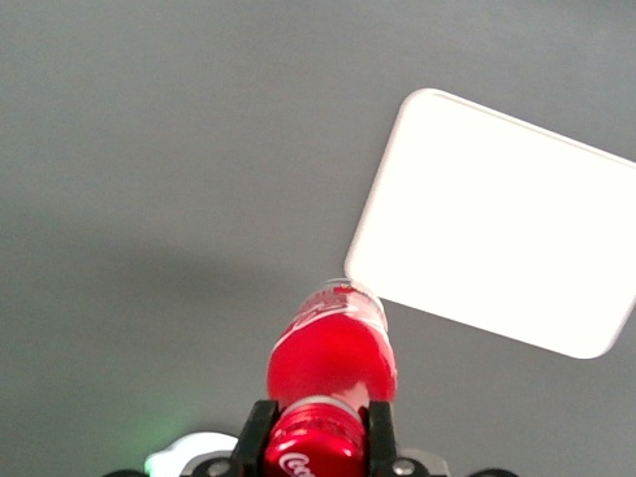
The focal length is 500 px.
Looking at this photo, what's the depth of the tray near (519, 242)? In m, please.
0.619
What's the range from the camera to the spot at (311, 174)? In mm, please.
606
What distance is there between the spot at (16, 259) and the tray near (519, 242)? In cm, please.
62.9
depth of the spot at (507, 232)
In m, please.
0.615
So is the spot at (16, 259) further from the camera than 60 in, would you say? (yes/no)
no
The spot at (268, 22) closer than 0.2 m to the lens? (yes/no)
no
